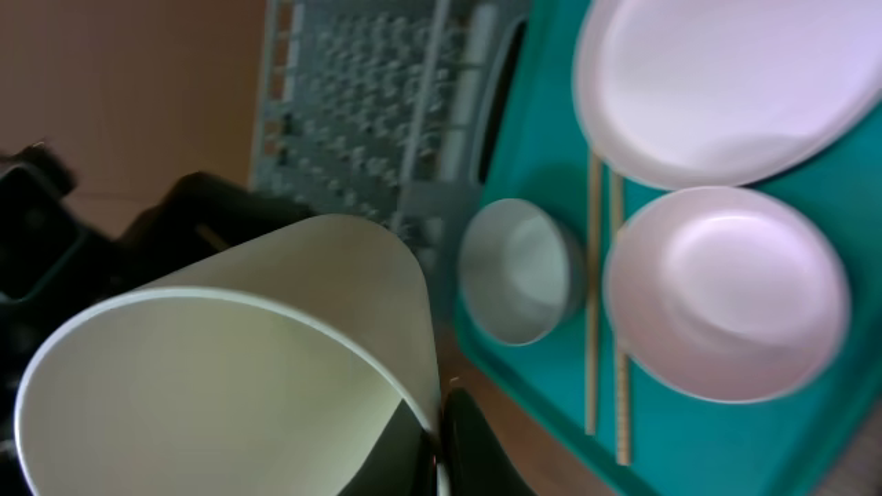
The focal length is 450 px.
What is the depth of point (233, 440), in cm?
11.7
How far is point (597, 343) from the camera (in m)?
0.353
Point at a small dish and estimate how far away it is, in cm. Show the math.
Pixel: (726, 287)
Endpoints: (726, 188), (726, 401)
Span in the image = 401 - 188 = 213 px
Real span ≈ 11.6 cm
Depth = focal length × real span / span in the image = 450 × 11.6 / 213 = 24.5 cm
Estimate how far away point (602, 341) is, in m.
0.350
